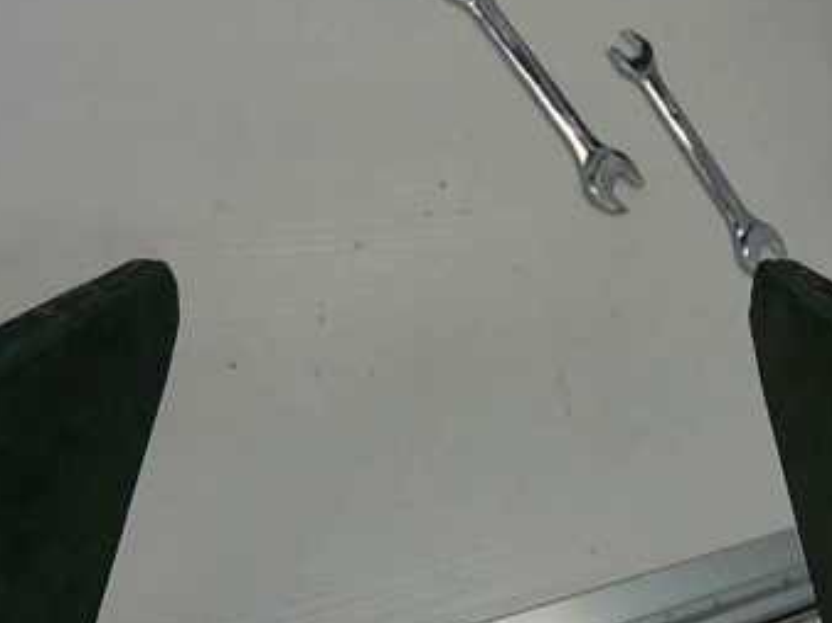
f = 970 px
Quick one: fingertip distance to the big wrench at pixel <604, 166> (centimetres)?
32.2 cm
